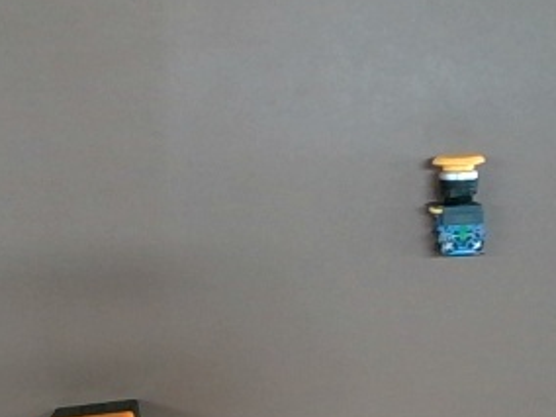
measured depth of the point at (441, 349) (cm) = 61.9
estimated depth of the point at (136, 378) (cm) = 61.2
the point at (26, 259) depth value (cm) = 60.1
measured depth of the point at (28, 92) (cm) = 59.2
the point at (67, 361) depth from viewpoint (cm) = 60.9
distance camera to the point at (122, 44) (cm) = 59.2
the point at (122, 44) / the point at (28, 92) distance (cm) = 8.3
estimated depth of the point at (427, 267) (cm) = 61.3
